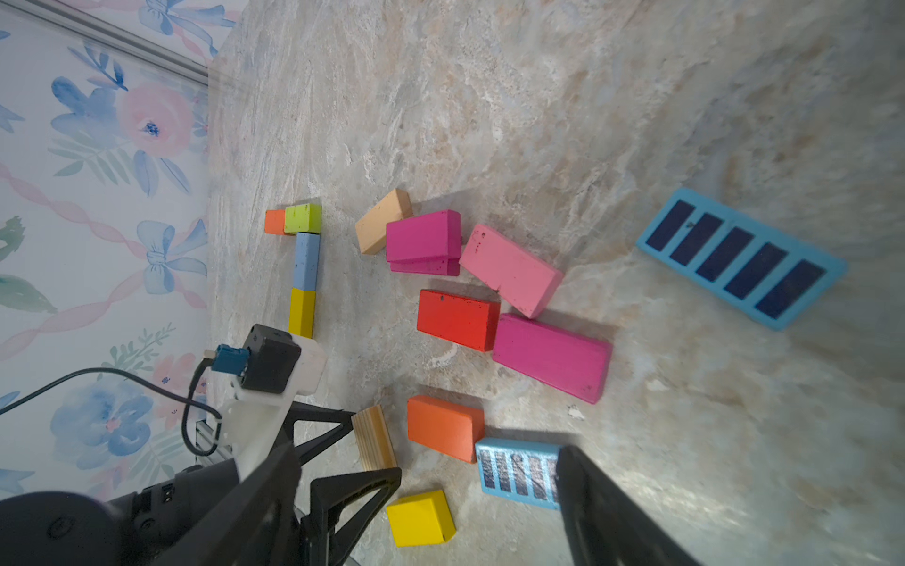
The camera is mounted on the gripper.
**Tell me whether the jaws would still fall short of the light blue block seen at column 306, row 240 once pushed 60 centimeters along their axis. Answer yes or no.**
No

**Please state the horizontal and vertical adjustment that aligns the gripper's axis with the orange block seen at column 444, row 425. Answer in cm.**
right by 0.7; down by 9.6

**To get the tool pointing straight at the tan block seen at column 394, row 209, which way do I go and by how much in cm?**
left by 3.4; up by 2.2

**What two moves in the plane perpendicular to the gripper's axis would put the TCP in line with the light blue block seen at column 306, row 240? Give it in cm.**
left by 14.5; down by 3.2

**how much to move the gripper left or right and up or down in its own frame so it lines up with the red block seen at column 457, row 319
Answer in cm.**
right by 1.5; down by 3.0

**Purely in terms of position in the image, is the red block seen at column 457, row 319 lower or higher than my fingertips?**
Higher

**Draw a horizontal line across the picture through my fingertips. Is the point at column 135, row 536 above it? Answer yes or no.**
No

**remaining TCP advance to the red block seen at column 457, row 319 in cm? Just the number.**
12.2

